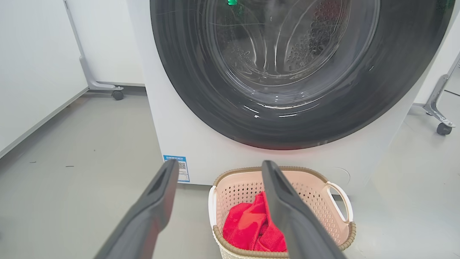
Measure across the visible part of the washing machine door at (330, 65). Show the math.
Physical size: about 44.1 cm
Edges: (162, 65), (427, 65)
Size in the image = 427 - 162 = 265 px
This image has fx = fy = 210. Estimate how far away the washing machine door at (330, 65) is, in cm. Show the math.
Distance from the camera = focal length * physical size / size in the image = 210 * 44.1 / 265 = 34.9 cm
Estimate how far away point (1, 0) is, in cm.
57.9
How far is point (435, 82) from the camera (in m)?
0.91
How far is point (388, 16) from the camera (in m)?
0.31
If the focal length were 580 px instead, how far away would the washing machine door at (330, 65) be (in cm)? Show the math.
Distance from the camera = focal length * physical size / size in the image = 580 * 44.1 / 265 = 96.5 cm
